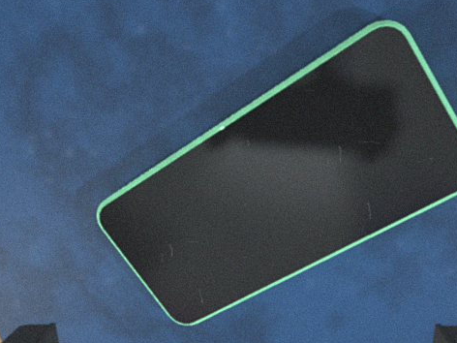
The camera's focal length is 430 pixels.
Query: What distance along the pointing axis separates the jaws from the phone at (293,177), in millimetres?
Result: 85
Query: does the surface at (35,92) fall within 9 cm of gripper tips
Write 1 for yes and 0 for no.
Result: 0
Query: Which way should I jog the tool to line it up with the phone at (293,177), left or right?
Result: right
